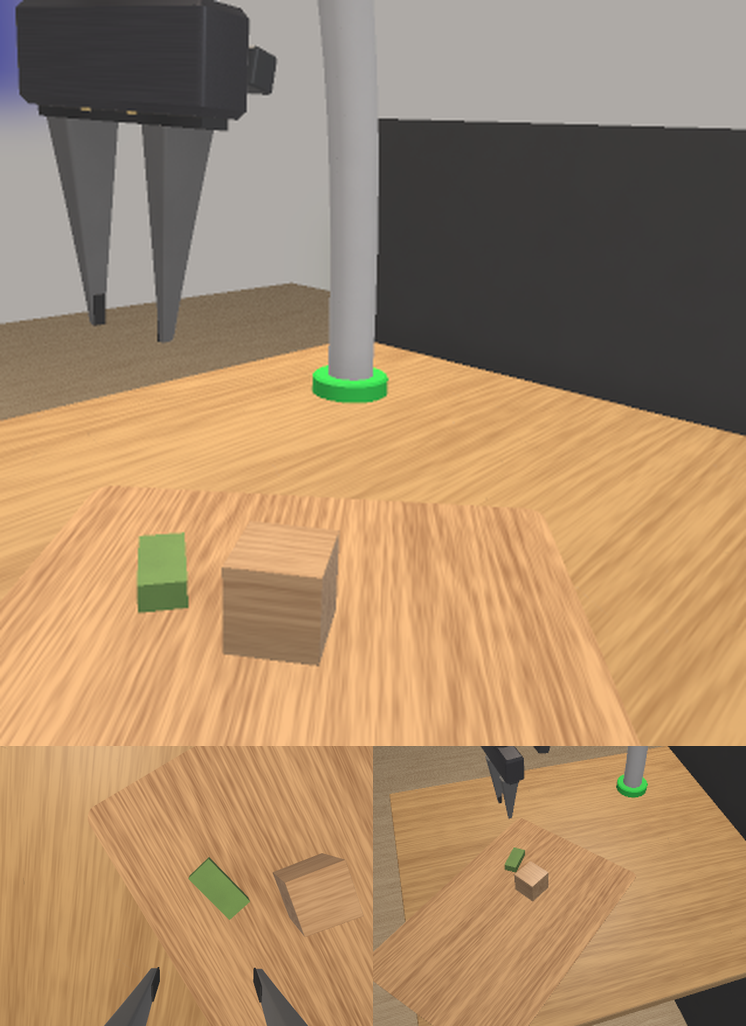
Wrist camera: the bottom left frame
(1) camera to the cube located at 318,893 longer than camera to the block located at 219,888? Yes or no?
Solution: no
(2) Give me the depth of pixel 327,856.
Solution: 27.5 cm
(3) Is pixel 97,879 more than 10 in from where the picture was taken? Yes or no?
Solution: yes
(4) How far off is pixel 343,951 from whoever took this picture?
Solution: 31.7 cm
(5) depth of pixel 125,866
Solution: 32.0 cm
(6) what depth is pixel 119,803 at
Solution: 30.5 cm
